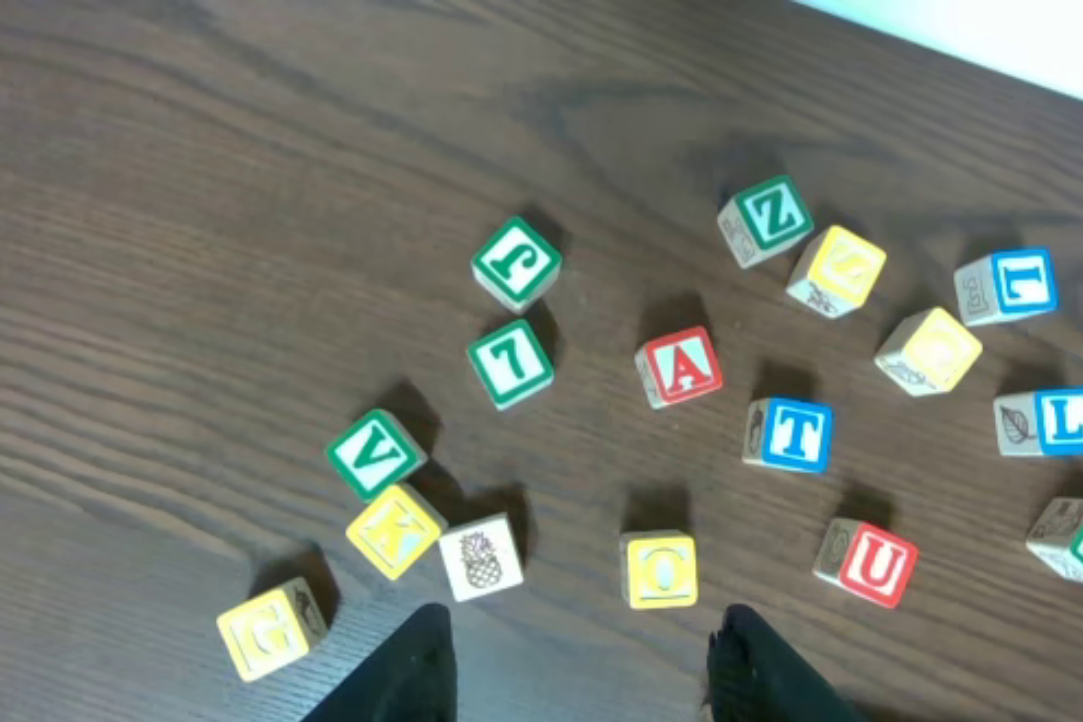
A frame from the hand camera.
From the camera's view, would pushing the yellow cube at 843,261 on its left side make it slide toward the pineapple-picture cube at 478,548?
no
To list the pineapple-picture cube at 478,548 after the yellow cube at 843,261 when naming things across the image from one edge to the other, which edge, left or right, do you begin at?
right
